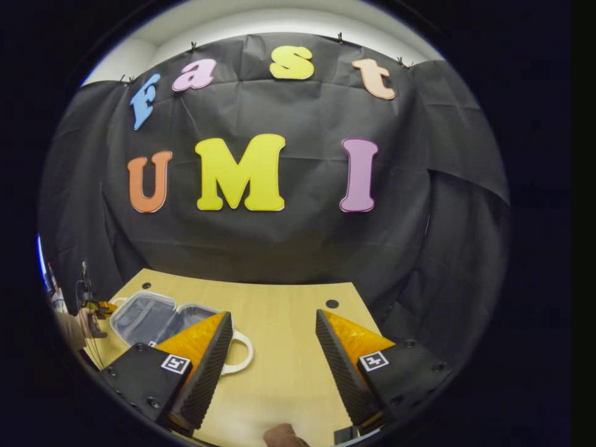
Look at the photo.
depth reading for the wooden table at [285, 354] (cm)	48.9
depth separation the surface at [286, 366] to the surface at [114, 225] (cm)	36.3
deeper object, the surface at [424, 184] vs the surface at [236, 365]	surface at [424, 184]
depth of the surface at [260, 300] (cm)	74.4
